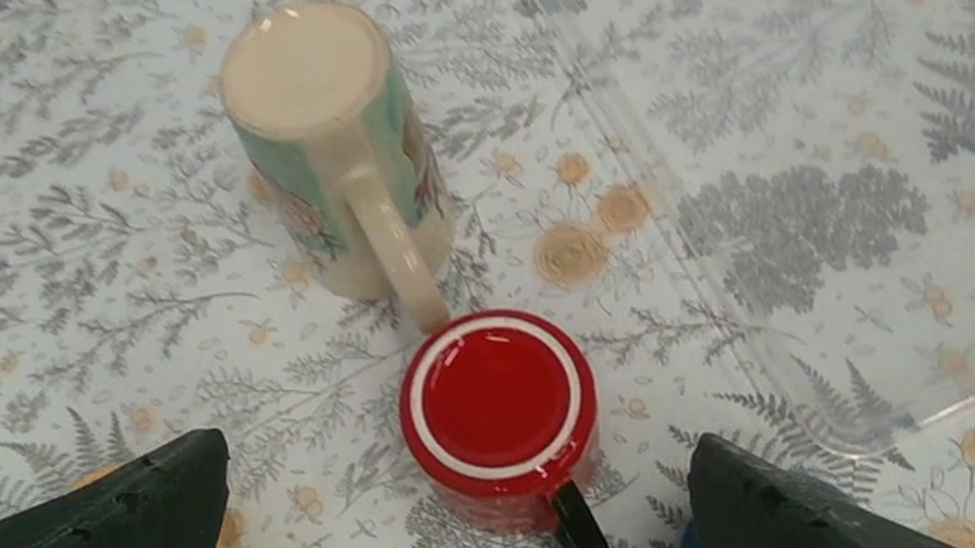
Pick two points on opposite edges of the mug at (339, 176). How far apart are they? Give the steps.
Physical size ≈ 7.6 cm
Endpoints: (275, 207), (423, 137)
Size in pixels = √((423 − 275)² + (207 − 137)²) = 164 px
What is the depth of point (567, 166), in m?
0.458
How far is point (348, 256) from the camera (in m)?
0.396
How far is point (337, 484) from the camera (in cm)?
40.7
